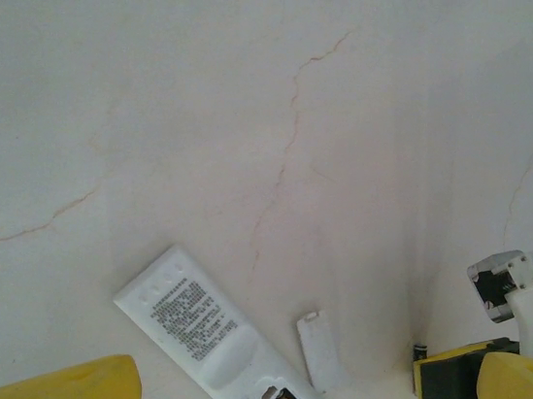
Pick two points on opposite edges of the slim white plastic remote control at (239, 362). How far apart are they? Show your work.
Actual size: about 4.6 cm
Endpoints: (209, 393), (264, 338)
Apparent size = sqrt((264 - 209)^2 + (393 - 338)^2) = 78 px
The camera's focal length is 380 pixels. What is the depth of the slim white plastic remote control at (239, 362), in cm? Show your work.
Depth = focal length * actual size / apparent size = 380 * 4.6 / 78 = 22.4 cm
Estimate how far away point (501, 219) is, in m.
0.391
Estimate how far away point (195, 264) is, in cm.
23.1
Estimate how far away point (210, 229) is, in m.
0.251
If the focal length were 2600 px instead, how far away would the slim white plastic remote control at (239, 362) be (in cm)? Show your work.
Depth = focal length * actual size / apparent size = 2600 * 4.6 / 78 = 153.3 cm
